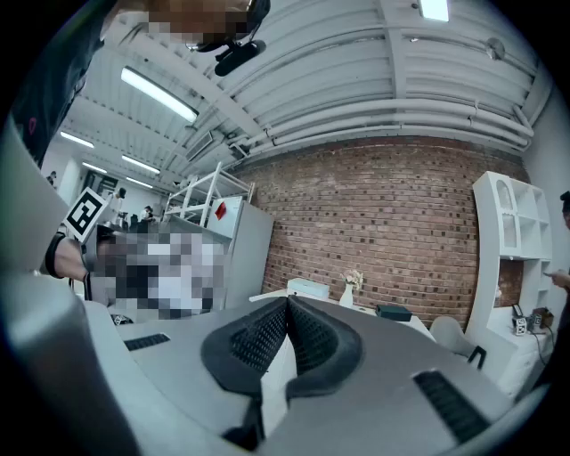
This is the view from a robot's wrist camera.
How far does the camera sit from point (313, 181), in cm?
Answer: About 159.0 centimetres.
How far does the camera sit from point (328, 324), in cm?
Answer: About 6.3 centimetres.
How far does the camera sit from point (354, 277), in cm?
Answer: About 94.1 centimetres.
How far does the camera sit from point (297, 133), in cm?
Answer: About 150.9 centimetres.
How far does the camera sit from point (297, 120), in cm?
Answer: About 135.1 centimetres.
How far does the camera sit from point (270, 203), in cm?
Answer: About 187.5 centimetres.
